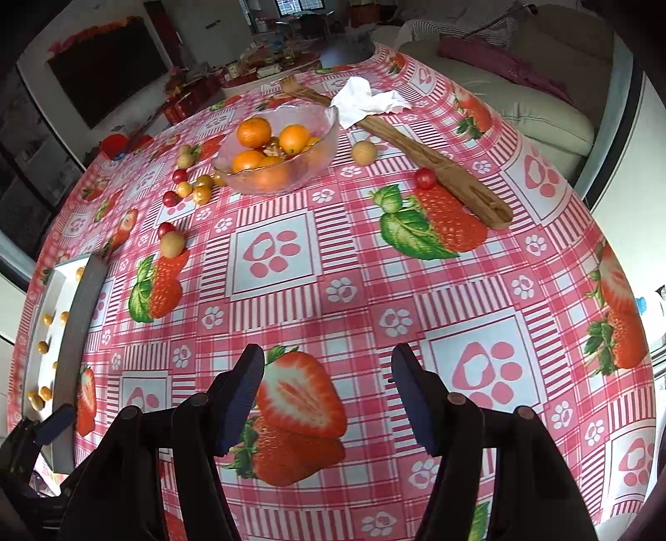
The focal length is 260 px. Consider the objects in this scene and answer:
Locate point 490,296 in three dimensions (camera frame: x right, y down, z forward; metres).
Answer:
(0.109, 0.008, 0.144)

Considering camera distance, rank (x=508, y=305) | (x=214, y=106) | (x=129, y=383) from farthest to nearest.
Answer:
(x=214, y=106), (x=129, y=383), (x=508, y=305)

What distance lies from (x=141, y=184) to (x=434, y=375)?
0.495m

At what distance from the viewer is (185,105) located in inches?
84.98

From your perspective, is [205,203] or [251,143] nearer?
[251,143]

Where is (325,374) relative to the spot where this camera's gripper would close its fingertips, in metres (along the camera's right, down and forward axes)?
(-0.001, 0.017, 0.015)

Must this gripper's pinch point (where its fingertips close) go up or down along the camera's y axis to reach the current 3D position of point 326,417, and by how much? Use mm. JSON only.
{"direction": "down", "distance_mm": 39}

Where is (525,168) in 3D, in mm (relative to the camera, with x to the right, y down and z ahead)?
(174, -101, 155)

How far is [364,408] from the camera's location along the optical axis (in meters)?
0.131

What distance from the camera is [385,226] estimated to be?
0.186m

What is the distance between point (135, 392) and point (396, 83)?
1.736 ft

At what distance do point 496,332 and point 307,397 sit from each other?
4.84 inches

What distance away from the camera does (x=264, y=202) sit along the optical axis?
229 millimetres

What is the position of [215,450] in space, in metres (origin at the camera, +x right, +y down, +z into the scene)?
(-0.033, 0.050, 0.059)

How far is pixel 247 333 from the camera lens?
168 mm

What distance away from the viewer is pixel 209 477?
0.044m

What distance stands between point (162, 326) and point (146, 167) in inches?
15.65

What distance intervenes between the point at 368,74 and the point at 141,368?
0.569m

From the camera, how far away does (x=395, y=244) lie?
0.580 ft

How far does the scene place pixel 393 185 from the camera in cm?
20.5

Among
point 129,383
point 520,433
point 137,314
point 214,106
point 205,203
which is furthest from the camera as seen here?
point 214,106

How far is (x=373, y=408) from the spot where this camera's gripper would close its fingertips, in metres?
0.041

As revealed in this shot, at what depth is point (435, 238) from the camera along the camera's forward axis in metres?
0.172

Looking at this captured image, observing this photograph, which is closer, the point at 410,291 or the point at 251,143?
the point at 410,291

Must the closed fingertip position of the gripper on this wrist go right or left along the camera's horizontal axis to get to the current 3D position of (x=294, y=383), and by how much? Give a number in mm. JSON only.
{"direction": "left", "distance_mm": 20}

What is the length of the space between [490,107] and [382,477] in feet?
1.004
